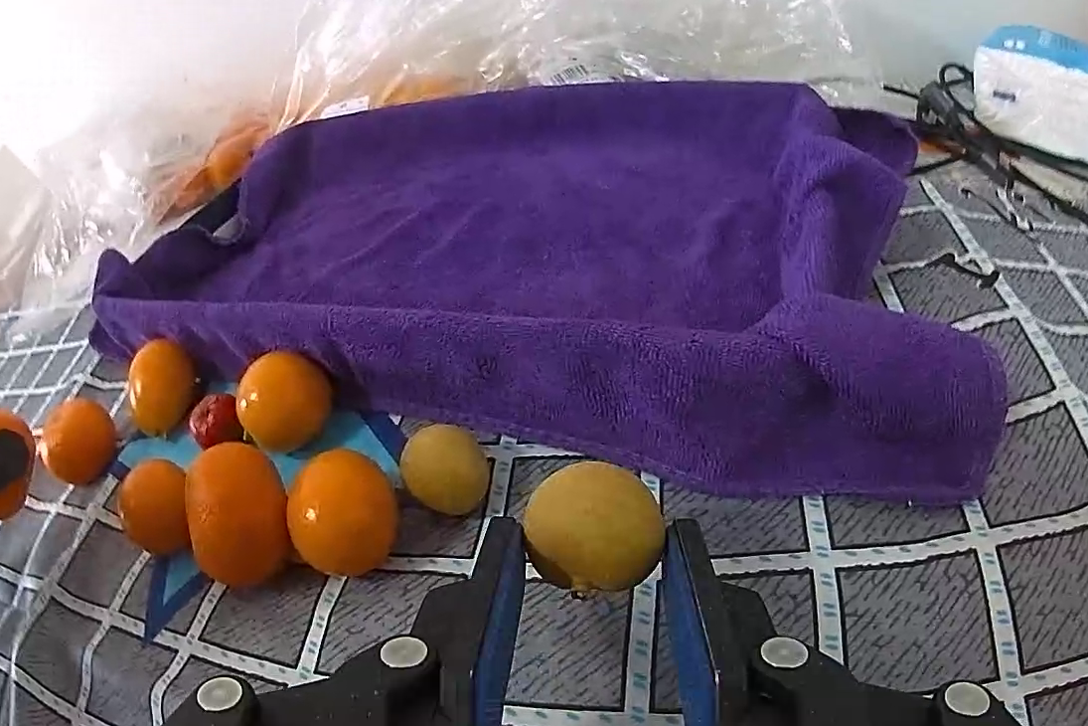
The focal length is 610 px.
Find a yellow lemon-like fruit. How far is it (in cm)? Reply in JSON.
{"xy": [594, 527], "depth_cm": 11.1}
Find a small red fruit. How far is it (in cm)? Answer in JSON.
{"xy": [214, 419], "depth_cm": 18.8}
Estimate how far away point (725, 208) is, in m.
0.248
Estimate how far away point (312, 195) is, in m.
0.346
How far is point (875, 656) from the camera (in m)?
0.115
